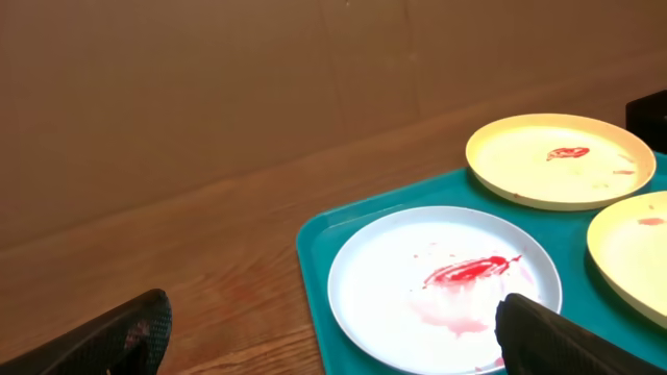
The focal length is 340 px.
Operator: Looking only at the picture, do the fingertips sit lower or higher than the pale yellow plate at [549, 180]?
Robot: Lower
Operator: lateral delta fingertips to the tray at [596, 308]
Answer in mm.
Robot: Right 200 mm
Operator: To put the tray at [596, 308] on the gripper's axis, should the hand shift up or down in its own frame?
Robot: Down
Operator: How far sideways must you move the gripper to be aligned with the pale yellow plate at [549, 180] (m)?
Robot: Right 0.248 m
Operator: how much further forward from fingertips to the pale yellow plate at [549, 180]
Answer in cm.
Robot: Approximately 28.1 cm
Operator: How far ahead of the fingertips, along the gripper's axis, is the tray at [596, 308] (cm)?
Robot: Approximately 11.8 cm
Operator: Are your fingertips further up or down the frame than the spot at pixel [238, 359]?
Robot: Up
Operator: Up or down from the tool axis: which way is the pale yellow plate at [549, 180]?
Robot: Down
